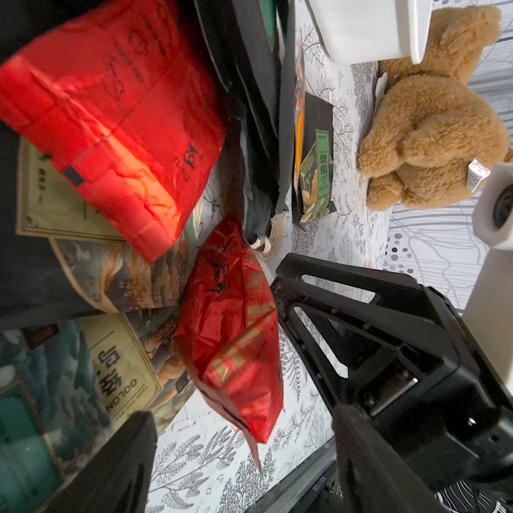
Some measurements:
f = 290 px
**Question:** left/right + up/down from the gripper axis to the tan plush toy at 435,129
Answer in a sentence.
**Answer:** Aligning the claw with the tan plush toy at 435,129 in the gripper's own frame takes 21.2 centimeters to the right and 6.4 centimeters up.

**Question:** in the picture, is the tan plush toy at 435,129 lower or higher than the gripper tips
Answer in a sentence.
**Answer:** In the picture, the tan plush toy at 435,129 appears higher than the gripper tips.

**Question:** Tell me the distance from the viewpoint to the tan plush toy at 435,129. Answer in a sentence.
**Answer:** Measured from the camera, the tan plush toy at 435,129 is 31.2 centimeters away.

